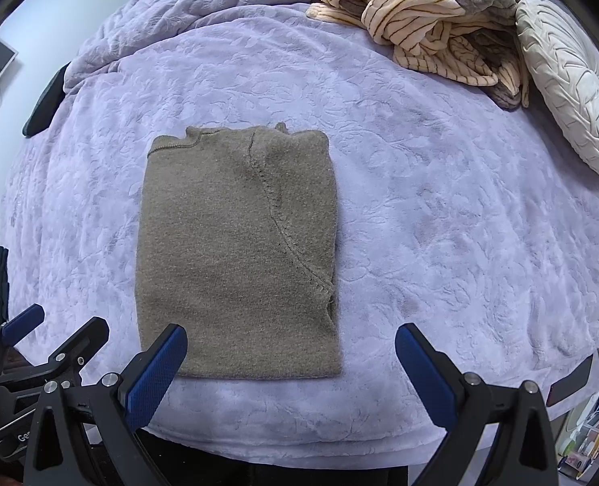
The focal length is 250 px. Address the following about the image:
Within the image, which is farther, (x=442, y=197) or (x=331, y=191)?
(x=442, y=197)

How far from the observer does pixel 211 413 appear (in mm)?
210

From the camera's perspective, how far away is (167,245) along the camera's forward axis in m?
0.22

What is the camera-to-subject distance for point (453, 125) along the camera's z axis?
269mm

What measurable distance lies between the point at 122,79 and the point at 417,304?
0.67 meters

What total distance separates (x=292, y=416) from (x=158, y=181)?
0.29m

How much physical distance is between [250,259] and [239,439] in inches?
8.16

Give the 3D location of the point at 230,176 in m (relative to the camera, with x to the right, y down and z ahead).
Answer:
(-0.072, -0.070, 0.248)

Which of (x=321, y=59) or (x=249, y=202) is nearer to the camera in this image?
(x=249, y=202)

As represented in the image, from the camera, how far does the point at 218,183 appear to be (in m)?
0.24

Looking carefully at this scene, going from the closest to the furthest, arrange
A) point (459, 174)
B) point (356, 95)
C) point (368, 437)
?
point (368, 437) < point (459, 174) < point (356, 95)

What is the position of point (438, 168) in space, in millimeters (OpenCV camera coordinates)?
(170, -93, 260)

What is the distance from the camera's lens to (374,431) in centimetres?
20.6

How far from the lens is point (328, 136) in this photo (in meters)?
0.29

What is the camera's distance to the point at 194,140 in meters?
0.28

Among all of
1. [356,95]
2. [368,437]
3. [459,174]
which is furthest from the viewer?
[356,95]

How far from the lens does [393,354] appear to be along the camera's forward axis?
0.721 feet

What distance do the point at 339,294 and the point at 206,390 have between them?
0.573 feet

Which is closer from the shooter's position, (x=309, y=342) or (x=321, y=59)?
(x=309, y=342)

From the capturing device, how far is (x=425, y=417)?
0.20m

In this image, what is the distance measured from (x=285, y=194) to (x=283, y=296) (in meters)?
0.09

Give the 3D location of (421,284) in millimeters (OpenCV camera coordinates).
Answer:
(128, 42, 234)

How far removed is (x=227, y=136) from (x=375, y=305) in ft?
0.78
